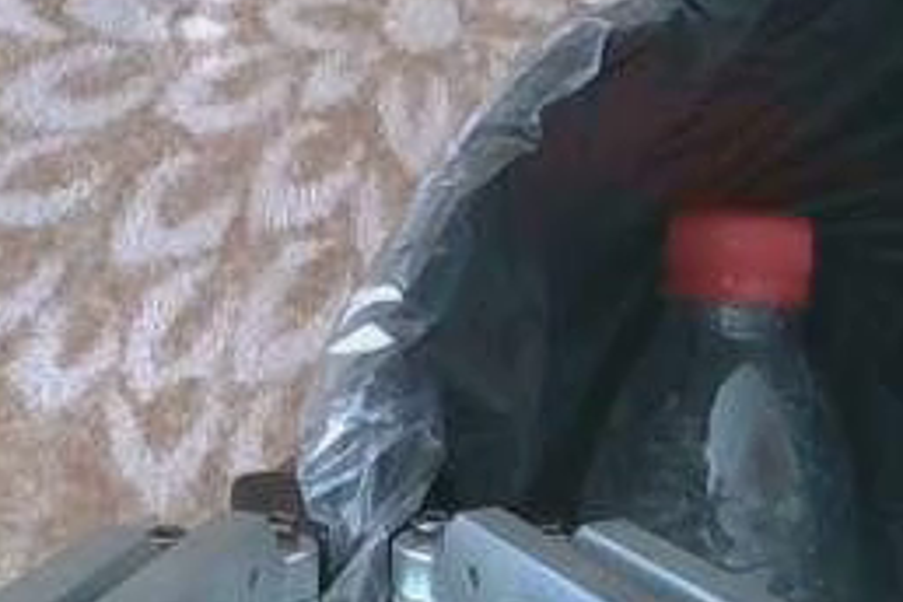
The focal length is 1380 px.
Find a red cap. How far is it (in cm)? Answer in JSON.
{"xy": [733, 257], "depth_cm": 24.5}
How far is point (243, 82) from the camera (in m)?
0.55
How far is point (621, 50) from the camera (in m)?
0.21
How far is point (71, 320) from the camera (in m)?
0.50
